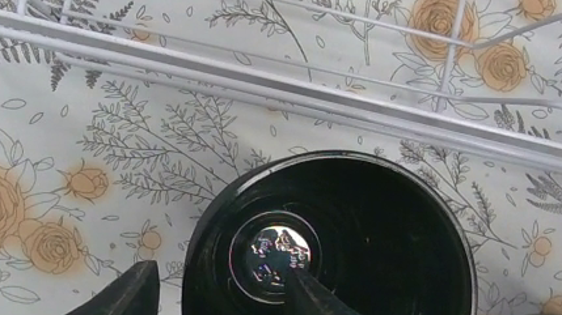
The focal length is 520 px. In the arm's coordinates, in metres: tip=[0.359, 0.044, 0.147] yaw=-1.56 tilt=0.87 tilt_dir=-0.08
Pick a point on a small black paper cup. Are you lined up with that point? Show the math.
Small black paper cup: pixel (346, 217)
Spot straight below the gripper: (196, 245)
Offset right in the image: about 0.051 m
Offset up in the image: about 0.017 m
Image right, in the arm's axes = (cos(yaw), sin(yaw)) = (cos(-1.56), sin(-1.56)) = (0.011, -1.000)
Image up, in the arm's axes = (-sin(yaw), cos(yaw)) = (1.000, 0.011)
Move = offset right * image right + offset up * image up = 0.051 * (0.011, -1.000) + 0.017 * (1.000, 0.011) = (0.018, -0.051) m
Target = tip + move = (0.359, 0.044) + (0.018, -0.051) = (0.377, -0.007) m
Length of the move = sqrt(0.018^2 + (-0.051)^2) = 0.054 m
Lined up (within 0.02 m)? 0.054 >= 0.02, so no
